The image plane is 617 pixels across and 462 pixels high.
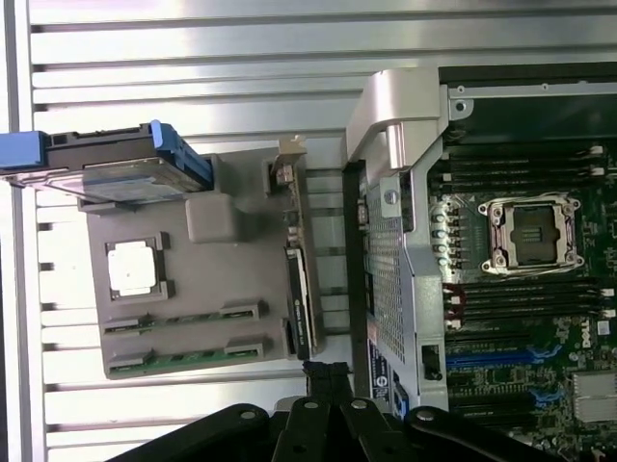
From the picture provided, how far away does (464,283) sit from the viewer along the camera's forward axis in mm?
364

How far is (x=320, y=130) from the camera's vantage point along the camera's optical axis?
0.384 meters

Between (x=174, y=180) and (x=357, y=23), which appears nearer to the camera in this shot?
(x=174, y=180)

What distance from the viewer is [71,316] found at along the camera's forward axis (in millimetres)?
372

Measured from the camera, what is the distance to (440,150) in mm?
232

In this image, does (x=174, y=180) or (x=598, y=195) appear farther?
(x=598, y=195)

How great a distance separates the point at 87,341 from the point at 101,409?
0.226 feet

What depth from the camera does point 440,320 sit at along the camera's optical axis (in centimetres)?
21.4

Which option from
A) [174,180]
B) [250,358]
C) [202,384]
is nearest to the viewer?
[174,180]

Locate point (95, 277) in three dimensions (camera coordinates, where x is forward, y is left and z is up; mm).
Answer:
(367, 206, -41)

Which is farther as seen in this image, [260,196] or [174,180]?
[260,196]

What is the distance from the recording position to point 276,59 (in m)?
0.386

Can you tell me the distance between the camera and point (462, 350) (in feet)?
1.190

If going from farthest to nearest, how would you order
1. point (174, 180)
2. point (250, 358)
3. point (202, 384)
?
point (202, 384) > point (250, 358) > point (174, 180)

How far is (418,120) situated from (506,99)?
0.056m

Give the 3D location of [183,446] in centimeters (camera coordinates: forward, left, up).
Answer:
(8.5, 2.8, -4.8)

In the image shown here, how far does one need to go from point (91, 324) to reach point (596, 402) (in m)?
0.495

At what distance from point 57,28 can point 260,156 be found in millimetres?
247

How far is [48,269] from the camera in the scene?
1.230 feet

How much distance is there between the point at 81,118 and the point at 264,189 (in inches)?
8.20

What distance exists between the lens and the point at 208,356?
356 mm

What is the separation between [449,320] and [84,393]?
0.361 meters

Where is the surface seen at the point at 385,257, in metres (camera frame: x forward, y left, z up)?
(0.279, -0.057, -0.016)
